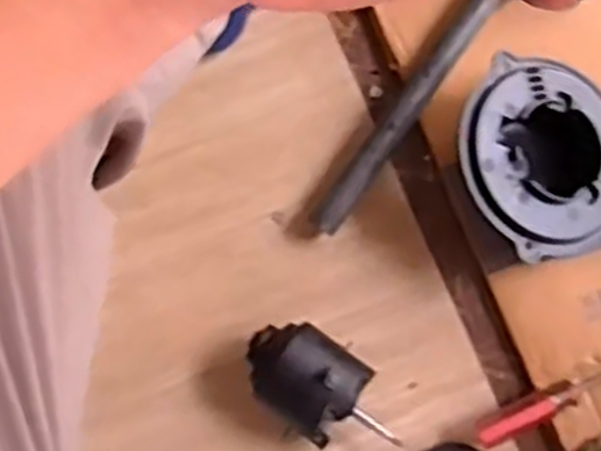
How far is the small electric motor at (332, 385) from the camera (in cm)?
72.1
